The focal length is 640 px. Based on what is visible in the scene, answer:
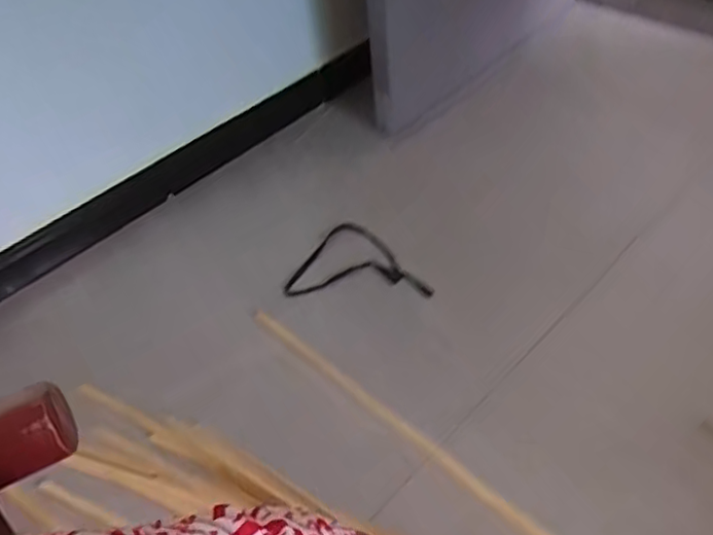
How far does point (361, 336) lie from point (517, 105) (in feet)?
2.96

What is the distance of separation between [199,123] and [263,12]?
0.29 meters

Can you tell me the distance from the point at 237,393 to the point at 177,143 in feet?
2.04

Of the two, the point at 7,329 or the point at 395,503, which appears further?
the point at 7,329

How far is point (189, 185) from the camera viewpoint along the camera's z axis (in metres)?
1.49

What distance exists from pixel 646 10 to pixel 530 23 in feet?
1.95

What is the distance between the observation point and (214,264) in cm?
140.7

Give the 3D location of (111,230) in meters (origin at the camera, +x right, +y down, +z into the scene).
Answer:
(-0.533, -0.079, 1.398)

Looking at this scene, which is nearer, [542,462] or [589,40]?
[542,462]

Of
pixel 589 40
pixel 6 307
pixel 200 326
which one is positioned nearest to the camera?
pixel 6 307

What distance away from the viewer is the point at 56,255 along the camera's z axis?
1331 mm

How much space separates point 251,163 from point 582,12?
104.0 centimetres

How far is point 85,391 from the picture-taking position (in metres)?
1.09

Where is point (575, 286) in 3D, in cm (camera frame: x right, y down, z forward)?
(38.3, 3.3, 112.2)

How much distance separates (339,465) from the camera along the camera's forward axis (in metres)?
0.94

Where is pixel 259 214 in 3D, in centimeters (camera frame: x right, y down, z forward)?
(-22.0, -12.0, 145.9)

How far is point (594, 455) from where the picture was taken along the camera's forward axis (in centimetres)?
103.8

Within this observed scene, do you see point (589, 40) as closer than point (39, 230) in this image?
No

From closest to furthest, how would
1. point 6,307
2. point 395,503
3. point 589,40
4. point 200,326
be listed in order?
1. point 395,503
2. point 6,307
3. point 200,326
4. point 589,40

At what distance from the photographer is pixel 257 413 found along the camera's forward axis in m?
0.95

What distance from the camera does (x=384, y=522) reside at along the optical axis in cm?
90.3

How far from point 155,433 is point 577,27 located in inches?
59.89

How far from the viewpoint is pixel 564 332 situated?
1065 mm
